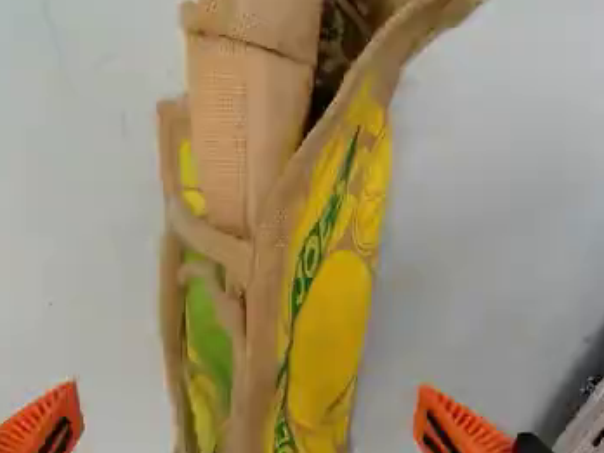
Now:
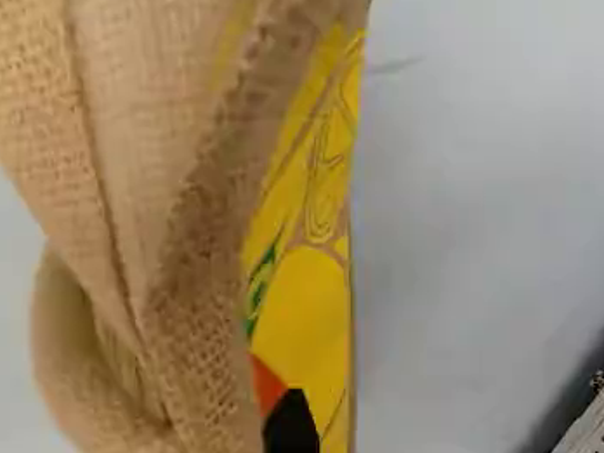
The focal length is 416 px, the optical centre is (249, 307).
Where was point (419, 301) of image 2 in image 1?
[413, 309]
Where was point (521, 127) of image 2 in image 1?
[506, 145]
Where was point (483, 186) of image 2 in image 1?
[471, 200]
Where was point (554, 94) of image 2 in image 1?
[536, 114]
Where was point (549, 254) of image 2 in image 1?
[537, 264]
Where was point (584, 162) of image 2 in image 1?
[567, 177]
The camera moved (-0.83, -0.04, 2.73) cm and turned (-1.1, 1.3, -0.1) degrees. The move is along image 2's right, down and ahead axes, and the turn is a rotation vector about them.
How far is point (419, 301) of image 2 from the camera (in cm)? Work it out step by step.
Match in image 1: (413, 309)
Lens distortion: small
With the camera's turn undone = (413, 309) rotated by (1.1, -1.3, 0.1) degrees = (402, 301)
Shift in x = 402 - 419 = -17 px
Pixels from centre = 402 - 249 = 153 px
Depth = (focal length · move right - pixels from centre · move ahead) / shift = (416 · (-0.83) - 153 · 2.73) / (-17) = (-345.28 - 417.69) / (-17) = -762.97 / (-17) = 44.9 cm
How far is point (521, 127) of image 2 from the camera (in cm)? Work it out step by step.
Match in image 1: (506, 145)
Lens distortion: small
With the camera's turn undone = (506, 145) rotated by (1.1, -1.3, 0.1) degrees = (495, 138)
Shift in x = 495 - 521 = -26 px
Pixels from centre = 495 - 249 = 246 px
Depth = (focal length · move right - pixels from centre · move ahead) / shift = (416 · (-0.83) - 246 · 2.73) / (-26) = (-345.28 - 671.58) / (-26) = -1016.86 / (-26) = 39.1 cm
